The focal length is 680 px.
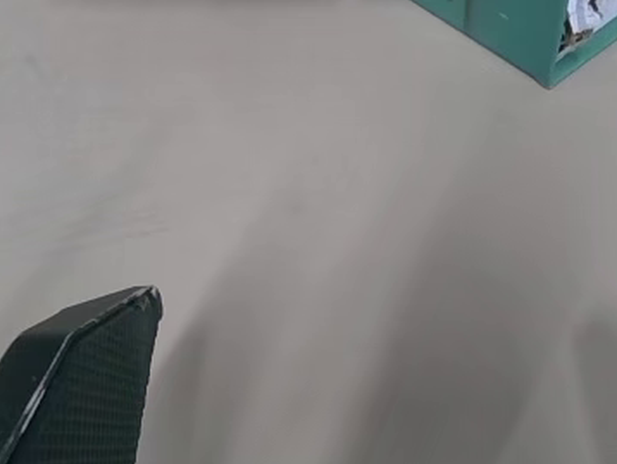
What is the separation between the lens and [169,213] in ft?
0.478

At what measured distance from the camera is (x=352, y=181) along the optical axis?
14.5cm

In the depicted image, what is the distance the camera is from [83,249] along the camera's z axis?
0.144 m

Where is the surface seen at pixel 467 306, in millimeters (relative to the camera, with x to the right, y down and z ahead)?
(30, 14, 125)

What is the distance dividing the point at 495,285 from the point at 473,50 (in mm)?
67

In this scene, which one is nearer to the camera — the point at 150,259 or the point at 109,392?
the point at 109,392

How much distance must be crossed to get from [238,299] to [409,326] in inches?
1.31

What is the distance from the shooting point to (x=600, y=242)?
0.129 m

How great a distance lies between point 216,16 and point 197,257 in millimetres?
75

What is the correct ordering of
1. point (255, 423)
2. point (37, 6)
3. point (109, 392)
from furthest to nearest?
point (37, 6)
point (255, 423)
point (109, 392)

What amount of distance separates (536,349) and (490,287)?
1.5 centimetres

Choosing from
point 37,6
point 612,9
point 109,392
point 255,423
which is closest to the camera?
point 109,392

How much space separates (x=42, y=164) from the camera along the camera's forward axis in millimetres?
159

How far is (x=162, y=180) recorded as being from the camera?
0.151 meters

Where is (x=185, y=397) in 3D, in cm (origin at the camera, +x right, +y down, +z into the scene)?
(-2.2, 3.0, 12.1)

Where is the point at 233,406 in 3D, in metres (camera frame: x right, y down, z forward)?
(-0.013, 0.031, 0.119)

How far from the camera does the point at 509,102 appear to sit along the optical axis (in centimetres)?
15.4

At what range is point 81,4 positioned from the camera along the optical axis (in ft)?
0.625

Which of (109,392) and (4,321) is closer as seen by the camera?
(109,392)

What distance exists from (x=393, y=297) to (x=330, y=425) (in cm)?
2.7

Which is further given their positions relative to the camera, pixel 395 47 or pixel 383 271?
pixel 395 47

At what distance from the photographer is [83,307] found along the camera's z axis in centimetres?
8.7

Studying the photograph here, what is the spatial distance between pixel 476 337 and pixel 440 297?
10mm
